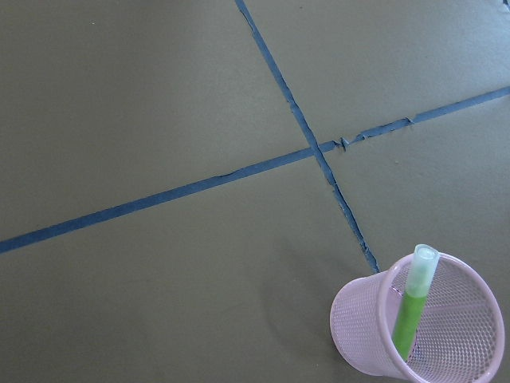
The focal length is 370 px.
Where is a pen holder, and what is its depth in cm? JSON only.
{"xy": [459, 341], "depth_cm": 27.5}
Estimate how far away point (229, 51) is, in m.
0.417
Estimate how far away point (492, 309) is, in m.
0.260
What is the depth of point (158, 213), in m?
0.335
